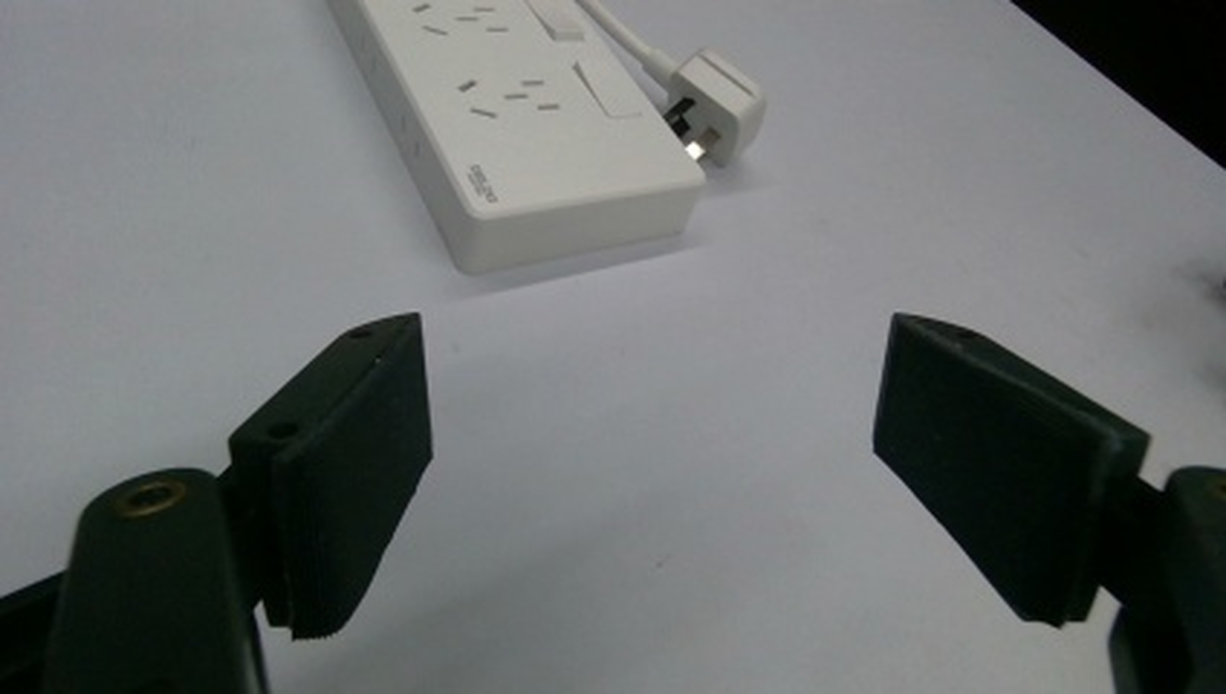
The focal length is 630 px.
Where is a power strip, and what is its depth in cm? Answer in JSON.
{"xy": [533, 120], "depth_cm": 20.4}
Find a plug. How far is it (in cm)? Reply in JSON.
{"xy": [715, 111], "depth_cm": 23.7}
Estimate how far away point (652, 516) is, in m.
0.166
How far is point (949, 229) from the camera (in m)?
0.287
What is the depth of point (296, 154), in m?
0.198
